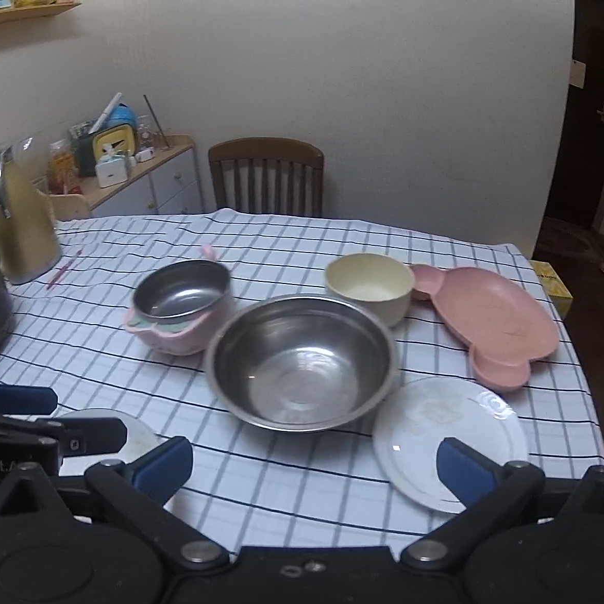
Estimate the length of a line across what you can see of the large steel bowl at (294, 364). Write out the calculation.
Physical size ≈ 18.6 cm
Edge pixels: (205, 363), (397, 363)
Apparent size = 397 - 205 = 192 px
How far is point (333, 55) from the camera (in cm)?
94.2
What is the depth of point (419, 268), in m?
0.529
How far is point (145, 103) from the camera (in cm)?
111.8
